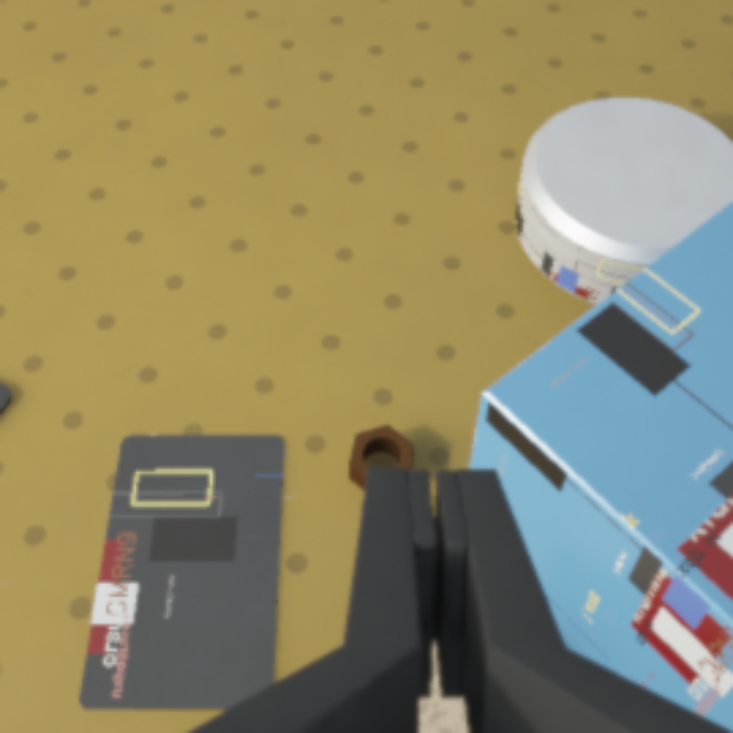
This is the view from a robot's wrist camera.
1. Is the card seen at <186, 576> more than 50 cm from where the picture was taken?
nope
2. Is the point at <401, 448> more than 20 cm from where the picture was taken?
yep
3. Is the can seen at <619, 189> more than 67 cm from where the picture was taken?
nope
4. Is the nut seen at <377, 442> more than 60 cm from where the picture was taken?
nope
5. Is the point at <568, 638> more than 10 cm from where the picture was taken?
yep
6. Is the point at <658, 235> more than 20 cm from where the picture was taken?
yep
